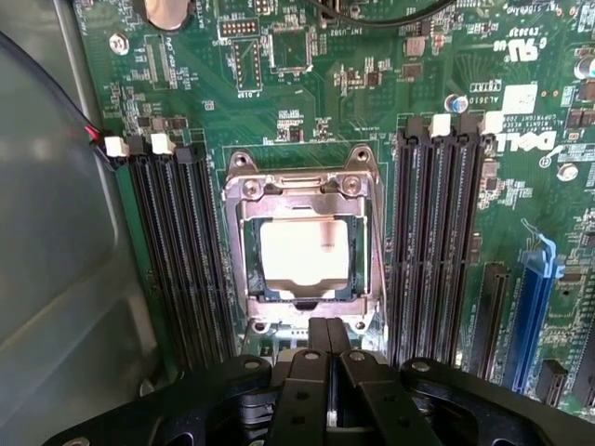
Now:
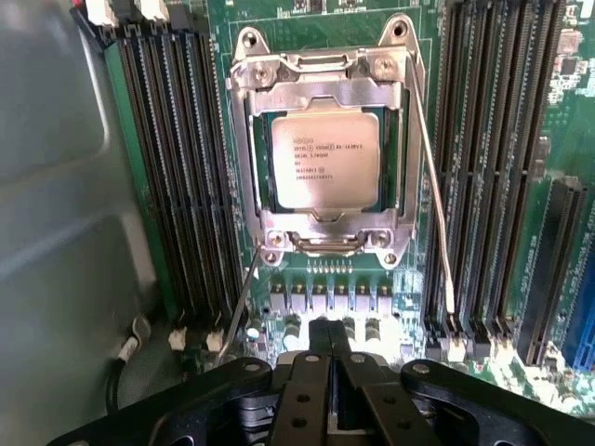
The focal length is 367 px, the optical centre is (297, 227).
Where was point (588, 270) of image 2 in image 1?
[516, 329]
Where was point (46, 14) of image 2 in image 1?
[71, 152]
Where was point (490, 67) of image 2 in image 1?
[433, 185]
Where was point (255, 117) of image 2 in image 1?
[245, 221]
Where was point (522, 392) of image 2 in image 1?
hidden
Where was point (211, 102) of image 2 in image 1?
[208, 209]
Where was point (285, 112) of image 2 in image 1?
[271, 218]
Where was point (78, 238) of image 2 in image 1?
[97, 329]
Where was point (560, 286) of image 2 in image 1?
[495, 342]
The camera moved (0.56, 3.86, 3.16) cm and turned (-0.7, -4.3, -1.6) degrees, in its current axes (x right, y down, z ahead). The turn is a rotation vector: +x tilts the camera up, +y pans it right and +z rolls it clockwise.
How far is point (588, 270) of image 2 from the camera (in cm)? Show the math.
In image 1: (516, 329)
Lens distortion: small
Without the rotation = (516, 329) rotated by (0.7, 4.3, 1.6) degrees = (551, 336)
Shift in y = 336 - 270 = 66 px
Pixels from centre = 336 - 227 = 109 px
Depth = (focal length * move down - pixels from centre * move ahead) / shift = (367 * 3.86 - 109 * 3.16) / 66 = (1416.62 - 344.44) / 66 = 1072.18 / 66 = 16.2 cm
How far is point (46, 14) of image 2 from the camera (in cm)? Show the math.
In image 1: (71, 152)
Lens distortion: small
Without the rotation = (71, 152) rotated by (0.7, 4.3, 1.6) degrees = (109, 145)
Shift in y = 145 - 14 = 131 px
Pixels from centre = 145 - 227 = -82 px
Depth = (focal length * move down - pixels from centre * move ahead) / shift = (367 * 3.86 - (-82) * 3.16) / 131 = (1416.62 - (-259.12)) / 131 = 1675.74 / 131 = 12.8 cm
